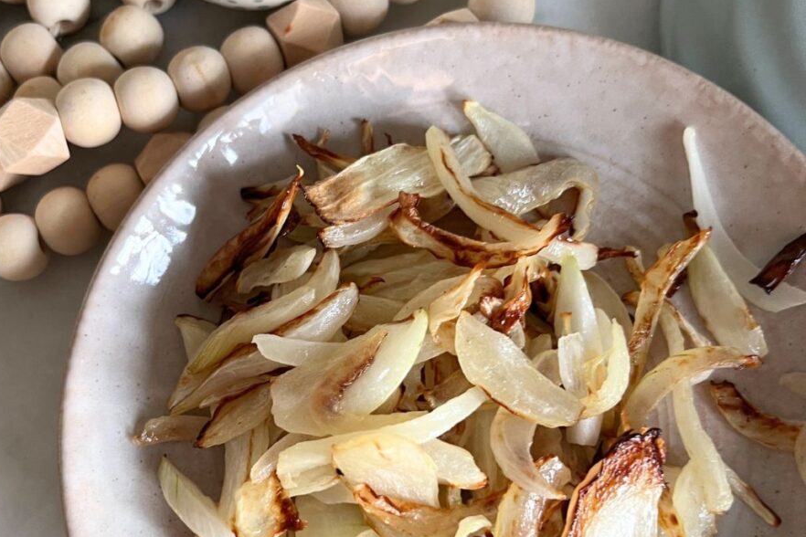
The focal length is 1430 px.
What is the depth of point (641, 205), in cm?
38.3
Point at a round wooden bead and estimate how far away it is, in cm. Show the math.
Pixel: (89, 112)
Endpoints: (78, 79), (100, 144)
Span in pixels = √((100 - 78)² + (144 - 79)²) = 69 px
Actual span ≈ 1.9 cm
Depth = focal length · actual span / span in pixels = 1430 · 1.9 / 69 = 39.4 cm
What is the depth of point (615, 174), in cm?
38.2
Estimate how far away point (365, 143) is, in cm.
37.8
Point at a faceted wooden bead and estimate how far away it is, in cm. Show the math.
Pixel: (28, 136)
Endpoints: (5, 105), (52, 168)
Span in pixels = √((52 - 5)² + (168 - 105)²) = 79 px
Actual span ≈ 2.1 cm
Depth = focal length · actual span / span in pixels = 1430 · 2.1 / 79 = 38.0 cm
